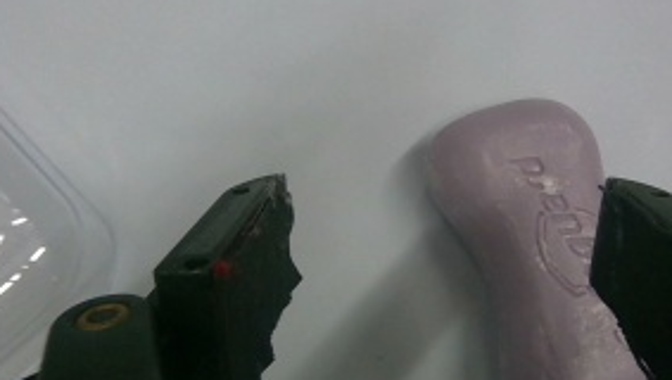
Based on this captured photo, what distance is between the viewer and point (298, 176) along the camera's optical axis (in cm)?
16.5

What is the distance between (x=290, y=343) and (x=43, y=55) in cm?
12.3

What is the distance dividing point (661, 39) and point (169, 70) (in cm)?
17.6

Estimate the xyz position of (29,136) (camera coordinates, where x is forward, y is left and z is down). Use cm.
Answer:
(17.0, 9.3, -1.6)

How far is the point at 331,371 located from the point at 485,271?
52mm

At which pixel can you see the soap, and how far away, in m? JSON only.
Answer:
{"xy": [535, 269], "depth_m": 0.125}

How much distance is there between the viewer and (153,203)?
0.536ft

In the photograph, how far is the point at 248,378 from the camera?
3.11 inches

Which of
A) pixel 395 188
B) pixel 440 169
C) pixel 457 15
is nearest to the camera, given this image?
pixel 440 169

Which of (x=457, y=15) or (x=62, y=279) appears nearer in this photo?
(x=62, y=279)

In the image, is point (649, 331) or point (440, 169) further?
point (440, 169)

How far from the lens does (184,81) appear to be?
17.6 cm

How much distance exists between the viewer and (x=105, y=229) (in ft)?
0.53

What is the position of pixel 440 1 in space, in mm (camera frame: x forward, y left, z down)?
(186, -38, -69)

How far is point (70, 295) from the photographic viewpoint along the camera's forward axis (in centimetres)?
15.5

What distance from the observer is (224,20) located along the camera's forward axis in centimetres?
18.3

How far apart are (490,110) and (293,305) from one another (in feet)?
0.27

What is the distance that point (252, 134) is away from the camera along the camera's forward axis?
0.17m
